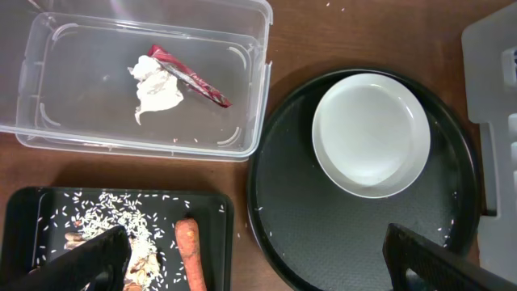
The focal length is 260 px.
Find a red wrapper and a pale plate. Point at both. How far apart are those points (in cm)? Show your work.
Red wrapper: pixel (182, 72), depth ≈ 34.8 cm
Pale plate: pixel (370, 125), depth ≈ 40.9 cm
Difference in the image plane ≈ 28.4 cm
Depth difference = 40.9 − 34.8 = 6.1 cm
Total distance = √(difference in the image plane² + depth difference²) = √(28.4² + 6.1²) = 29.0 cm
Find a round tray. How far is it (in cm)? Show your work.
Position in the image: (320, 226)
Edge pixels: (248, 179), (479, 179)
Size in the image = 479 − 248 = 231 px
True size ≈ 36.0 cm
Distance from the camera = focal length × true size ÷ size in the image = 260 × 36.0 ÷ 231 = 40.5 cm
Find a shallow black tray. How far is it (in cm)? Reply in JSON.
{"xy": [35, 202], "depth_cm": 33.8}
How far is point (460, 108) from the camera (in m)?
0.438
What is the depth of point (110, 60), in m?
0.373
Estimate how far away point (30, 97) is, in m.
0.354
